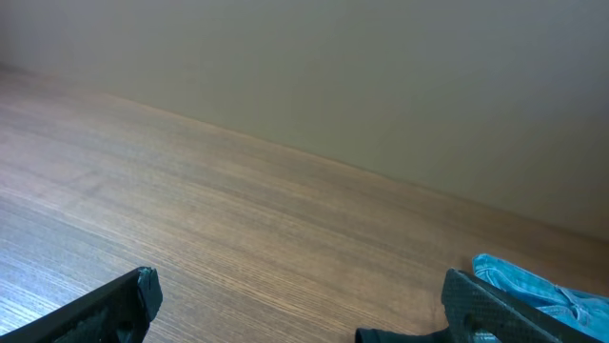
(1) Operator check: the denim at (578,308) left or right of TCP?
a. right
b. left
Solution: a.
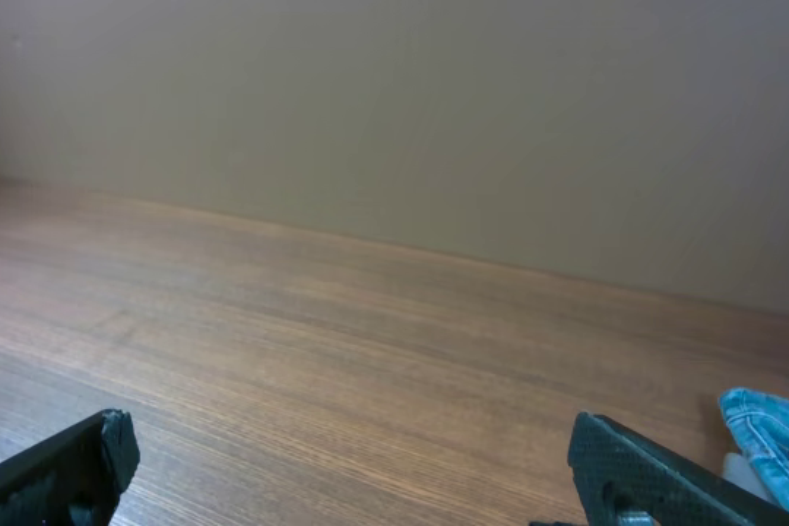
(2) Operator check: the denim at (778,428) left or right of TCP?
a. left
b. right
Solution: b.
